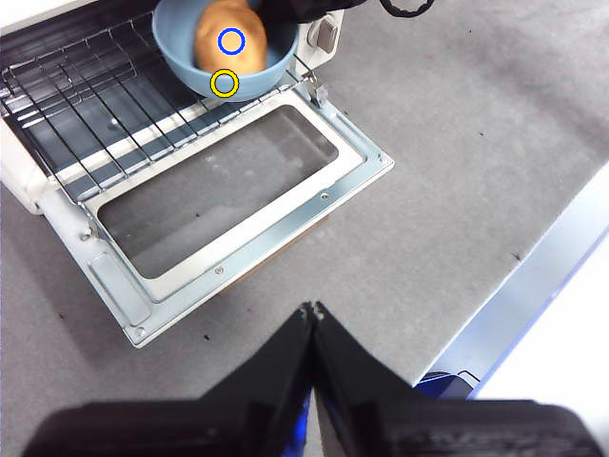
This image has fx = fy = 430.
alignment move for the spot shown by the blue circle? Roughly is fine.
Needs 6 cm left and 9 cm up to point at the spot shown by the blue circle.
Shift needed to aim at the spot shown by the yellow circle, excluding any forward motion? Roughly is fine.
7 cm left and 6 cm up.
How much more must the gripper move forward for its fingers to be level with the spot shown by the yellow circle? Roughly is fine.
26 cm ahead.
